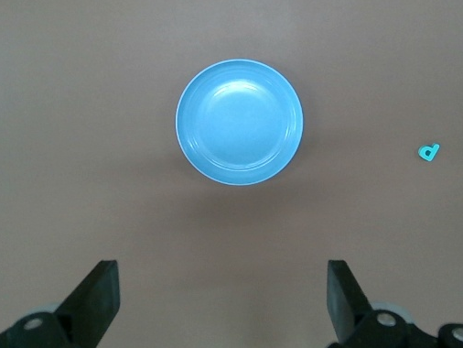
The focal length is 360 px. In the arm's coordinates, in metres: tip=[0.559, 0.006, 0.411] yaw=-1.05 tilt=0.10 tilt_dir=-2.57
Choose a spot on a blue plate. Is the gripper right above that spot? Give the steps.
Blue plate: pixel (238, 111)
Going straight down, the gripper lands at: (238, 124)
Gap right in the image ≈ 0.000 m
Gap up in the image ≈ 0.021 m
Image right, in the arm's axes = (cos(yaw), sin(yaw)) = (cos(-1.05), sin(-1.05)) = (0.498, -0.867)
Image up, in the arm's axes = (-sin(yaw), cos(yaw)) = (0.867, 0.498)
Move = gap right × image right + gap up × image up = 0.000 × (0.498, -0.867) + 0.021 × (0.867, 0.498) = (0.018, 0.010) m
New position = tip + move = (0.559, 0.006) + (0.018, 0.010) = (0.577, 0.016) m
Distance to move = √(0.018² + 0.010²) = 0.021 m
Lined up (within 0.02 m)? 0.021 ≥ 0.02, so no
